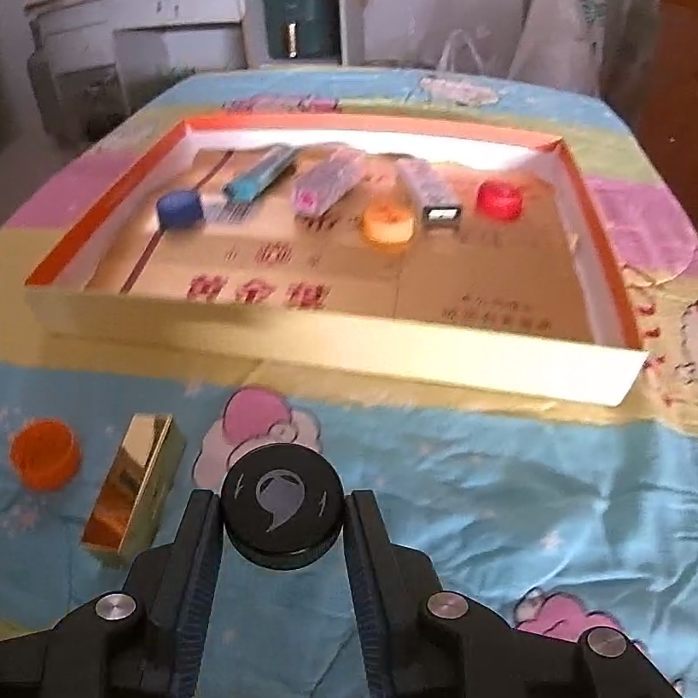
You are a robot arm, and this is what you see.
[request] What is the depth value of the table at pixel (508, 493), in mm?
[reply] 182 millimeters.
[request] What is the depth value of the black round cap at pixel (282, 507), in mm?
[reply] 117 millimeters.
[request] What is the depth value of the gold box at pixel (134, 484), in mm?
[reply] 184 millimeters.
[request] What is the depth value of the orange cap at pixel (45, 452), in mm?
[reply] 206 millimeters.
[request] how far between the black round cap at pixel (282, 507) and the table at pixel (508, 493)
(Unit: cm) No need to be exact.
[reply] Around 11 centimeters.
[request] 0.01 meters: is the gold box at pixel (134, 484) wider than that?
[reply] Yes.
